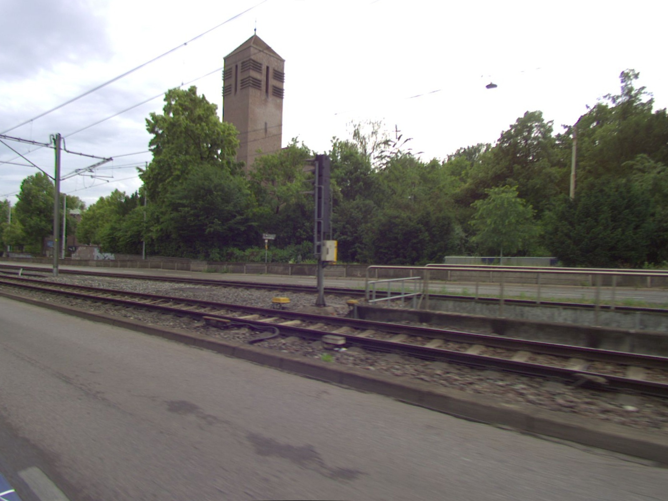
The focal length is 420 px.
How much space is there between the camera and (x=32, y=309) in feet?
37.7

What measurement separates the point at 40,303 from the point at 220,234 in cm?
2247

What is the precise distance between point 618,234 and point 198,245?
95.2 ft

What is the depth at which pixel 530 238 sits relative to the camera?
104 ft

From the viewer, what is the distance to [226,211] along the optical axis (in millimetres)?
34016

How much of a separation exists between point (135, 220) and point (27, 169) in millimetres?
22719

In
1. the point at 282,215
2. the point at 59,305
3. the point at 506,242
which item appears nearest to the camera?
the point at 59,305

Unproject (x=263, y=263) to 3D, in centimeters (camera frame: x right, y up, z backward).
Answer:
(-590, -105, -3445)

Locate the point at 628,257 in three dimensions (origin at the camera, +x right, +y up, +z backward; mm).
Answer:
(15141, -352, -22796)

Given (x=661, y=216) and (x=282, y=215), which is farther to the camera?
(x=282, y=215)

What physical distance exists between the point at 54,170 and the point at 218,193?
13372 millimetres

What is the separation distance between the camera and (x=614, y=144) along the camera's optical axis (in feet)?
112

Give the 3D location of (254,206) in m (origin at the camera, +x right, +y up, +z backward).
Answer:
(-7.02, 3.80, -36.34)

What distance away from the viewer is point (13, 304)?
12369 millimetres

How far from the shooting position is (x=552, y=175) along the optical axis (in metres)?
40.3

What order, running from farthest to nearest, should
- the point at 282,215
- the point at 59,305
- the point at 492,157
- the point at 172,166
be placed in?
the point at 492,157, the point at 282,215, the point at 172,166, the point at 59,305

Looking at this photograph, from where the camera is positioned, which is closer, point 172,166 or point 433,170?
point 172,166

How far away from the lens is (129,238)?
42358 millimetres

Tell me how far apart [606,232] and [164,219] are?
109 feet

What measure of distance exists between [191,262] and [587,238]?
2893 cm

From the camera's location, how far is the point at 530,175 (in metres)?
42.2

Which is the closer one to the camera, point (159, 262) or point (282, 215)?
point (159, 262)

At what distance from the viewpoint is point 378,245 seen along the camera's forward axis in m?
27.7
